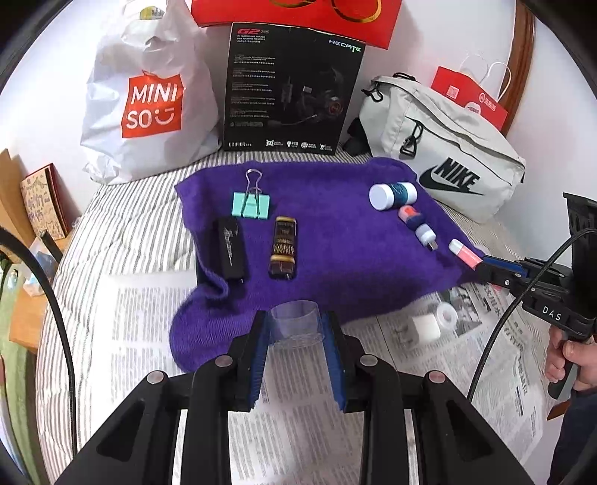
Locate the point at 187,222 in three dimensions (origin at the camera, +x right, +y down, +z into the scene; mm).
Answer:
(-101, -35, 197)

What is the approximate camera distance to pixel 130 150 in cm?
23.2

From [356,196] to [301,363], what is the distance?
9.67 inches

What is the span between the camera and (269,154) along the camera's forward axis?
0.373m

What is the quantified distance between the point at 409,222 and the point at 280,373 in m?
0.249

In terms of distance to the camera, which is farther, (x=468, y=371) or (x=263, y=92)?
(x=263, y=92)

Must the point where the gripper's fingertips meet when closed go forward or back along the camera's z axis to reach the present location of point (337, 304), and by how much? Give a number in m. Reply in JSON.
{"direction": "forward", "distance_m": 0.073}

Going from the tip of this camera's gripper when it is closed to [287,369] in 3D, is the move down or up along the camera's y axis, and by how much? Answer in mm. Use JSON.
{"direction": "down", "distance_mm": 52}

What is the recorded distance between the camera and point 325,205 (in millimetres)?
292

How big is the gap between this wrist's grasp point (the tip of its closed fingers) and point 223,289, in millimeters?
69

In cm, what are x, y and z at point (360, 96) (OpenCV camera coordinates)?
(13.6, -33.9, 37.3)

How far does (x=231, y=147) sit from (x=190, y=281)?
26.5 centimetres

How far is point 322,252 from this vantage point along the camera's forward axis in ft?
0.785

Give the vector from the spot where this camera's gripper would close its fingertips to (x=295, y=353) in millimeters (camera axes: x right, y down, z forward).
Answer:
(1, 41, 44)

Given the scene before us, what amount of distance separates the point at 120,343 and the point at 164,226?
14.4cm

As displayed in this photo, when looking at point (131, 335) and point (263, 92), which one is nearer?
point (131, 335)

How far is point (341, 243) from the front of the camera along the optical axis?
252mm

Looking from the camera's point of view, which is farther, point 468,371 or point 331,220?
point 331,220

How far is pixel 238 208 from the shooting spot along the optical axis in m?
0.250

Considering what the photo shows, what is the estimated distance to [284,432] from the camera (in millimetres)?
131

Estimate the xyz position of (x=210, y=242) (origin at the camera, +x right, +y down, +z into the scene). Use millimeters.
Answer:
(-77, -15, 197)

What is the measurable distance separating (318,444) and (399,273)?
0.628 ft

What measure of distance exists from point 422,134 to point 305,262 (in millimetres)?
307

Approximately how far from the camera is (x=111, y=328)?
0.492ft

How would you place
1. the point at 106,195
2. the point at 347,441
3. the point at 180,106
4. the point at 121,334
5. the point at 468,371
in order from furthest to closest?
the point at 106,195 → the point at 180,106 → the point at 468,371 → the point at 121,334 → the point at 347,441

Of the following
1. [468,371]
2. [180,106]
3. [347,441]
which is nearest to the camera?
[347,441]

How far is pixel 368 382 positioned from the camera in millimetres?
70
